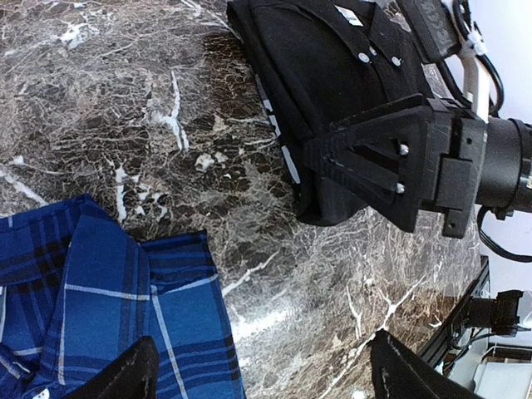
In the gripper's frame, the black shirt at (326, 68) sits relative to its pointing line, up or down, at 10.0cm up.
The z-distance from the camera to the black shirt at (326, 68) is 22.4cm.
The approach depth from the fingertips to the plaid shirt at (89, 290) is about 4.0cm.
